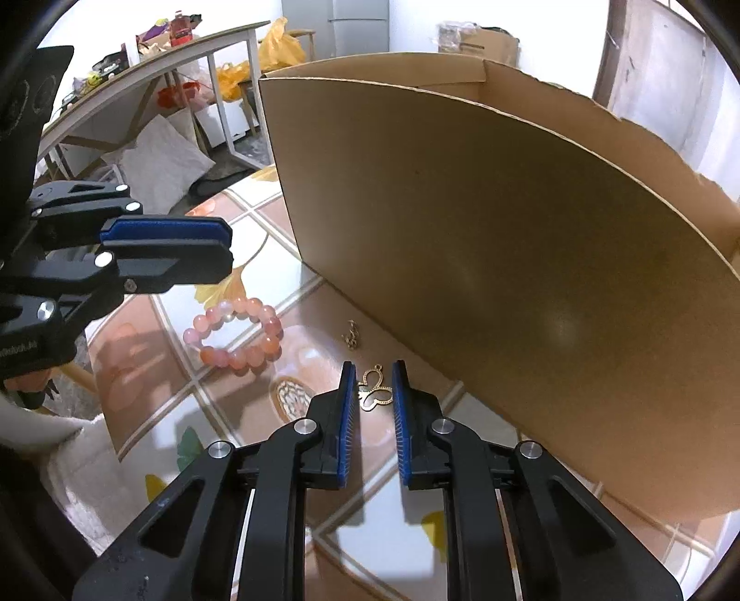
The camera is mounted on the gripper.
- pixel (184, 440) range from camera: 4.2 inches
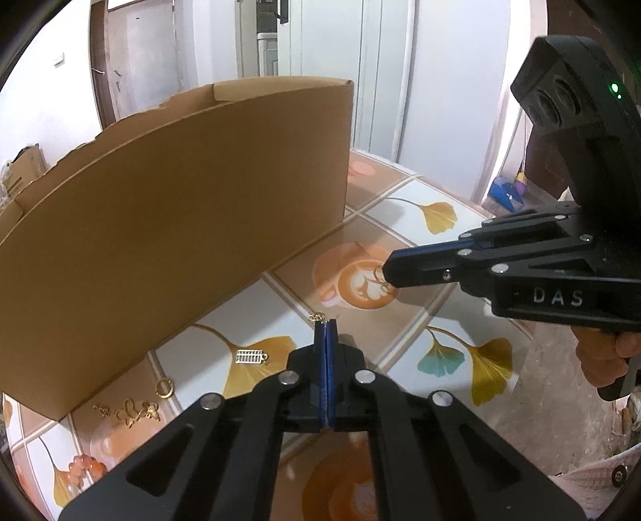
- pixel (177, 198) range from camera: 3.6 inches
